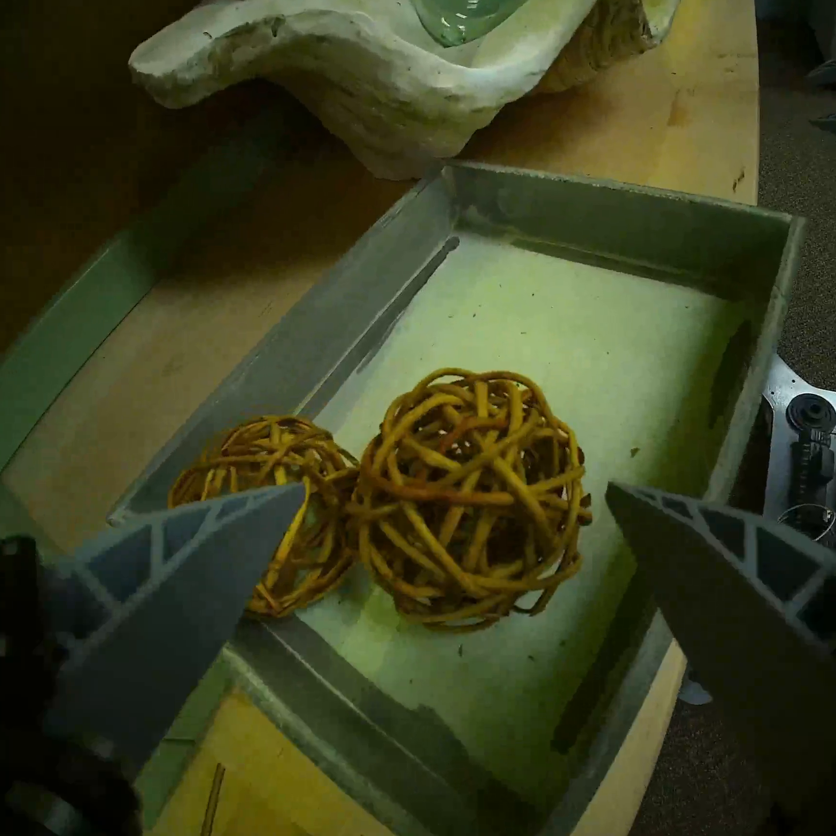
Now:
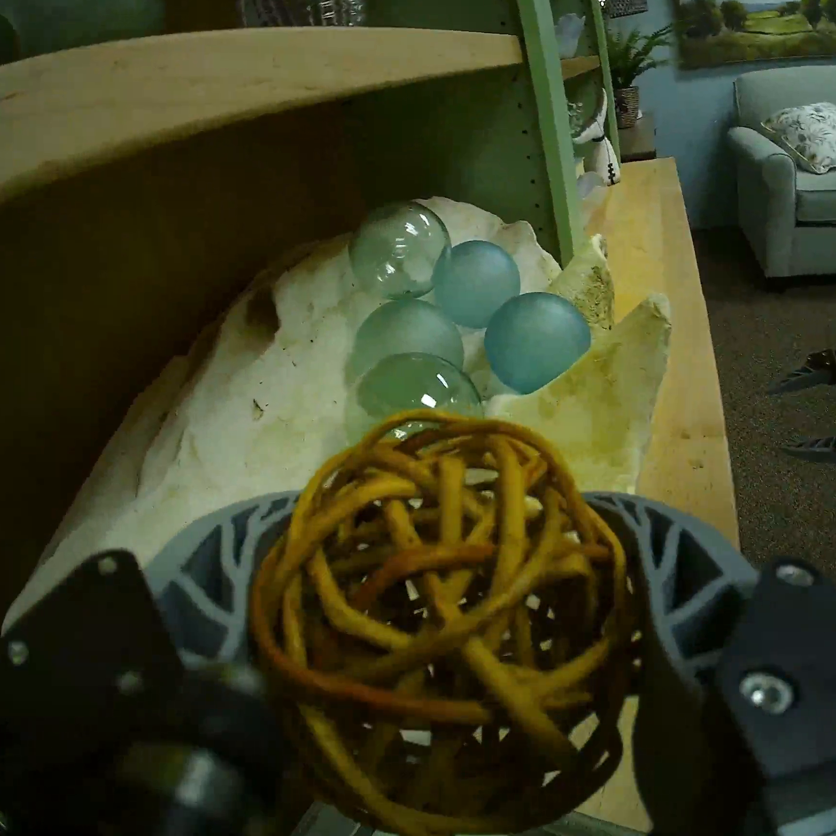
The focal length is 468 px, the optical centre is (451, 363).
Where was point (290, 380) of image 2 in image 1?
out of view
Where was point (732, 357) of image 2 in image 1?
[782, 139]
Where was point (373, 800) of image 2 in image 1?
on the gripper
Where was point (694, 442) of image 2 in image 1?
[727, 60]
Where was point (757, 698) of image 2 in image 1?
on the gripper
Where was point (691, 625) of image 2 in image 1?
on the gripper
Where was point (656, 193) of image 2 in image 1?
out of view
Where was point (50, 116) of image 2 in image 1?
out of view
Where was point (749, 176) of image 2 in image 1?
out of view
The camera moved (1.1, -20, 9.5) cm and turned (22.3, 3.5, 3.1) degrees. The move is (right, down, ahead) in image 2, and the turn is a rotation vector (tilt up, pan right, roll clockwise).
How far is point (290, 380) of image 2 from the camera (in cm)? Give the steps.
In image 1: out of view, so can't triangulate
Depth by eye ≈ 38.9 cm
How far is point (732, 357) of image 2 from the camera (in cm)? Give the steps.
In image 1: (782, 139)
Lens distortion: too large to triangulate
Depth by eye ≈ 169.8 cm
